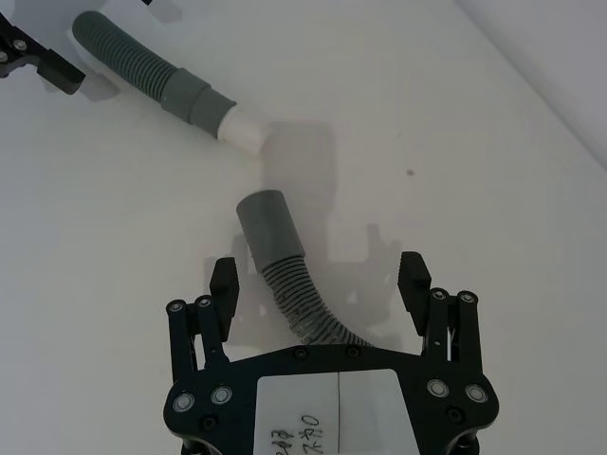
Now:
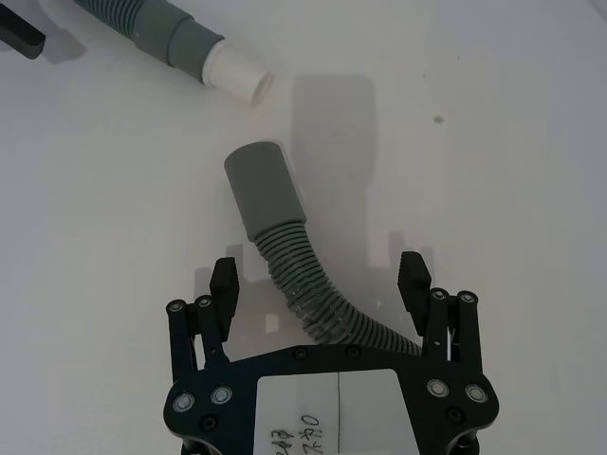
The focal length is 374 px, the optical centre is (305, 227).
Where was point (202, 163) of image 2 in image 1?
[217, 208]
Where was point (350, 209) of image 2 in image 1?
[342, 249]
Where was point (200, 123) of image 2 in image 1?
[216, 175]
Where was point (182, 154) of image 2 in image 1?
[200, 200]
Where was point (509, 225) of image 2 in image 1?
[472, 263]
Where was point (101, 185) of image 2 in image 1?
[129, 226]
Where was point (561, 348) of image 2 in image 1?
[516, 366]
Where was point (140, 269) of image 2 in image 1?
[163, 300]
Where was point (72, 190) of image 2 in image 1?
[103, 229]
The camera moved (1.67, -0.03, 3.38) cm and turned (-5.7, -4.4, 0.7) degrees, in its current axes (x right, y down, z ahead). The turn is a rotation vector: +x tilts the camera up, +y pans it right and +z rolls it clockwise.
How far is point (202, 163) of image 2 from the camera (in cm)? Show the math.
Same point in image 1: (217, 208)
Lens distortion: small
Without the rotation = (217, 208) rotated by (5.7, 4.4, -0.7) degrees = (246, 172)
Disparity in x = 246 − 202 = 44 px
Pixels from centre = 246 − 305 = -59 px
Depth = (focal length × move right − pixels from centre × move ahead) ÷ disparity = (374 × 1.67 − (-59) × 3.38) ÷ 44 = (624.58 − (-199.42)) ÷ 44 = 824 ÷ 44 = 18.7 cm
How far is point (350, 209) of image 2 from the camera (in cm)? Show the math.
Same point in image 1: (342, 249)
Lens distortion: small
Without the rotation = (342, 249) rotated by (5.7, 4.4, -0.7) degrees = (371, 211)
Disparity in x = 371 − 350 = 21 px
Pixels from centre = 371 − 305 = 66 px
Depth = (focal length × move right − pixels from centre × move ahead) ÷ disparity = (374 × 1.67 − 66 × 3.38) ÷ 21 = (624.58 − 223.08) ÷ 21 = 401.5 ÷ 21 = 19.1 cm
